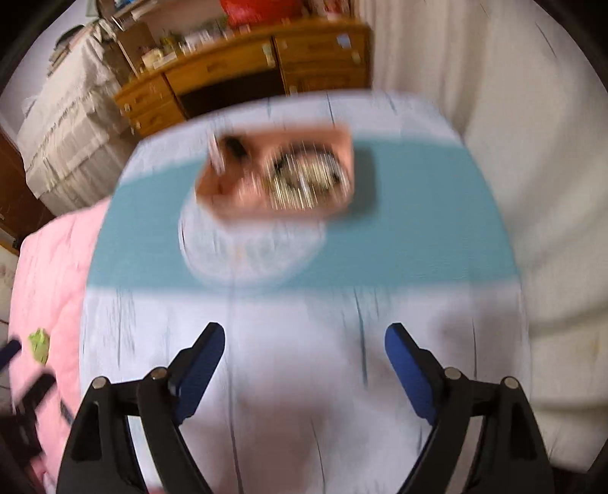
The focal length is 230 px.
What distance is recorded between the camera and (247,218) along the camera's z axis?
24.4cm

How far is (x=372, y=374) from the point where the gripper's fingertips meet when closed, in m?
0.11

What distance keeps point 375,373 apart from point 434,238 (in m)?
0.16

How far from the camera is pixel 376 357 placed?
19.5cm

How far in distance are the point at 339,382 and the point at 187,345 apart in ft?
0.54

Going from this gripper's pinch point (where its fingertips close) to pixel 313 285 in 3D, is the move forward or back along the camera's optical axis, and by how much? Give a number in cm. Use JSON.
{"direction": "forward", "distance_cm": 9.9}

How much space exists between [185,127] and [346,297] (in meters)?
0.47

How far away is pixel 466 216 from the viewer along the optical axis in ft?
0.76

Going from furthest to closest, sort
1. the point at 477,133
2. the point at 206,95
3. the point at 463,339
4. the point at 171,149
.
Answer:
the point at 206,95 > the point at 171,149 > the point at 477,133 > the point at 463,339

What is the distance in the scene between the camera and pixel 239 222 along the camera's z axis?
25.7 cm

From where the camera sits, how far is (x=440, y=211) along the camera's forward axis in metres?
0.24

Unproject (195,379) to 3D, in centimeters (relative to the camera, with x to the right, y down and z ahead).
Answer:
(-4.5, 4.8, 7.9)

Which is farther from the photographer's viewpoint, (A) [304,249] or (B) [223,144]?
(B) [223,144]

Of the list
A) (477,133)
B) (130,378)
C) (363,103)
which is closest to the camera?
(130,378)

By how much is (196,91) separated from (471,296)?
1.27m

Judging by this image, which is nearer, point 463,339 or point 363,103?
point 463,339

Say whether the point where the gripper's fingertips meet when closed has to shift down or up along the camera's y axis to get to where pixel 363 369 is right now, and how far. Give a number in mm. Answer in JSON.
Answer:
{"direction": "down", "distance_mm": 63}

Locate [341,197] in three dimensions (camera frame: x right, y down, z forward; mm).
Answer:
(34, -60, 209)

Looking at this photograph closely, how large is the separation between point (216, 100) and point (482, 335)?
4.359 feet

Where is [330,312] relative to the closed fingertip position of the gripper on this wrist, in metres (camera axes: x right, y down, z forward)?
(0.024, 0.012, 0.087)

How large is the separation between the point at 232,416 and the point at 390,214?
0.902ft

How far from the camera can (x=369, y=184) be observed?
265mm

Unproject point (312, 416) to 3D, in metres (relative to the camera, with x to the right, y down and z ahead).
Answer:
(0.008, 0.144, 0.181)

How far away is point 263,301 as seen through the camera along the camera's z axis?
0.23 metres

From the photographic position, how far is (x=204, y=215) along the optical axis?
0.28 meters

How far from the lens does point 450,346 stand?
0.18 m

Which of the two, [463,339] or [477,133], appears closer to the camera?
[463,339]
